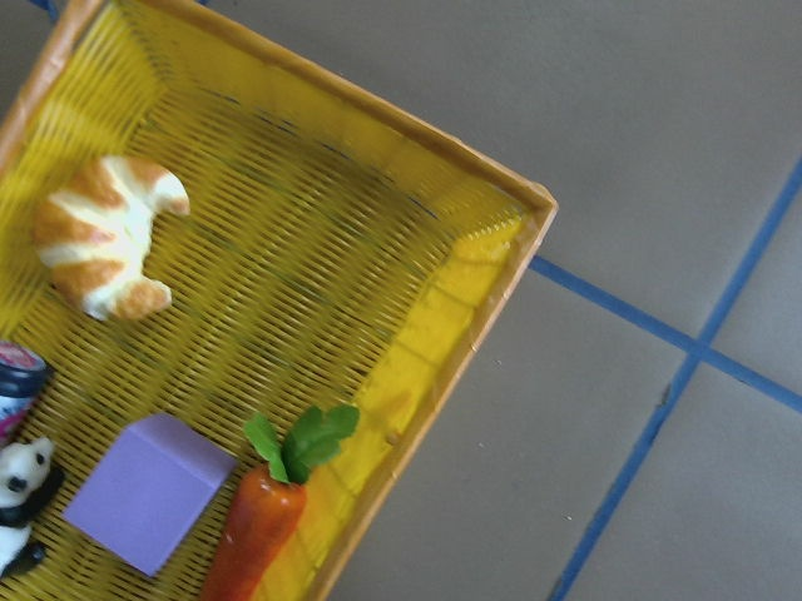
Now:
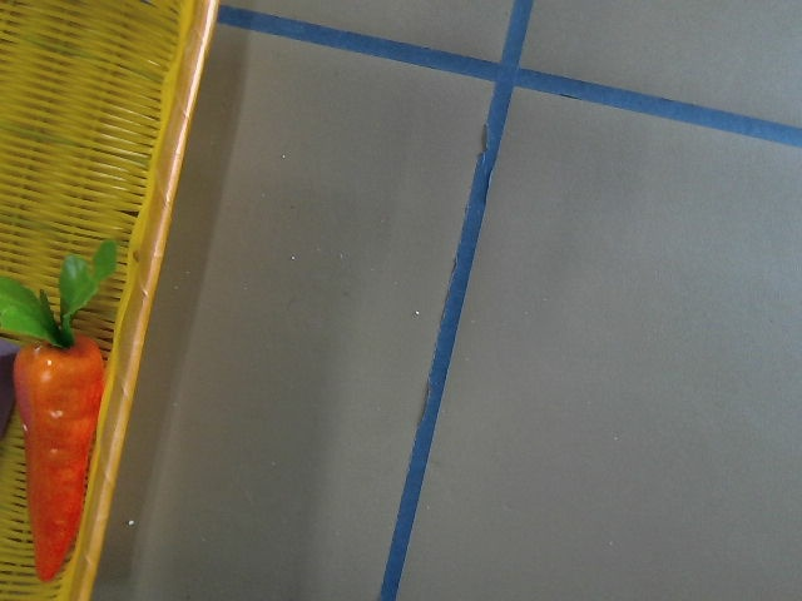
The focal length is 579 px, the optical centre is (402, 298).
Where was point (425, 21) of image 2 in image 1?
[646, 289]
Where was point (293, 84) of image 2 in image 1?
[526, 308]
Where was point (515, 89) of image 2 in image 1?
[701, 363]
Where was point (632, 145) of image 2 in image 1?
[779, 433]
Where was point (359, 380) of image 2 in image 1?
[503, 559]
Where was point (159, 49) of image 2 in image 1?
[430, 254]
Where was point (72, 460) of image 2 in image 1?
[263, 577]
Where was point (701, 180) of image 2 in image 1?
out of view
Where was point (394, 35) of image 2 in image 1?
[618, 293]
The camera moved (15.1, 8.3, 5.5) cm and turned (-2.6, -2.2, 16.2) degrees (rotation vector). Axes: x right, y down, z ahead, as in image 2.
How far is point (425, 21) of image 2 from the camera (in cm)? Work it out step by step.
Match in image 1: (646, 289)
Lens distortion: small
With the camera's turn undone = (646, 289) rotated by (2.6, 2.2, -16.2) degrees = (657, 190)
Shift in x = 657 - 425 = 232 px
Pixels from centre = 657 - 402 = 255 px
Depth = (focal length × move right - pixels from centre × move ahead) / shift = (579 × 15.1 - 255 × 5.5) / 232 = (8742.9 - 1402.5) / 232 = 7340.4 / 232 = 31.6 cm
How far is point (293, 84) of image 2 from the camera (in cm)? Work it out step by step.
Match in image 1: (526, 308)
Lens distortion: small
With the camera's turn undone = (526, 308) rotated by (2.6, 2.2, -16.2) degrees = (544, 244)
Shift in x = 544 - 293 = 251 px
Pixels from centre = 544 - 402 = 142 px
Depth = (focal length × move right - pixels from centre × move ahead) / shift = (579 × 15.1 - 142 × 5.5) / 251 = (8742.9 - 781) / 251 = 7961.9 / 251 = 31.7 cm
